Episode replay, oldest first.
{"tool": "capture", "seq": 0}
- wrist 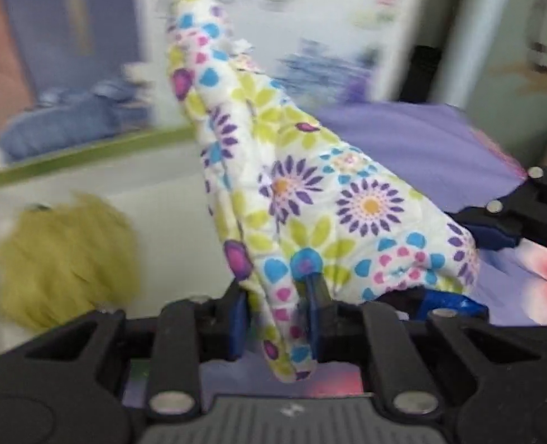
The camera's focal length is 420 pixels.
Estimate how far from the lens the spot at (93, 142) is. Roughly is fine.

approx. 0.40 m

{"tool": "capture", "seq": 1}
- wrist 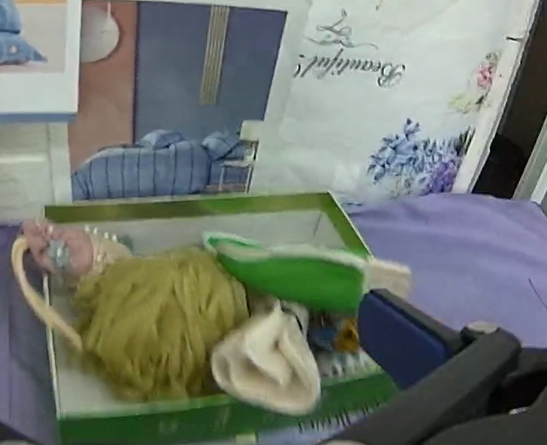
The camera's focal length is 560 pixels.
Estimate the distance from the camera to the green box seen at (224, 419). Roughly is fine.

approx. 0.37 m

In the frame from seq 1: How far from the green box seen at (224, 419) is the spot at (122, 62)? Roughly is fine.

approx. 0.29 m

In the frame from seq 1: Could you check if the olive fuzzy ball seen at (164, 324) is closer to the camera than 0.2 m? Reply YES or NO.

NO

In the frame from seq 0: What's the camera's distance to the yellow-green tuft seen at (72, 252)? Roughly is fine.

approx. 0.26 m

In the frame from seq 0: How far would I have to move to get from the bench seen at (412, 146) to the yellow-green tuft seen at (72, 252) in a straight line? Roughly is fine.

approx. 0.43 m

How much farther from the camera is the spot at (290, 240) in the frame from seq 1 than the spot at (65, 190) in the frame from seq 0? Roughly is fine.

0.19 m

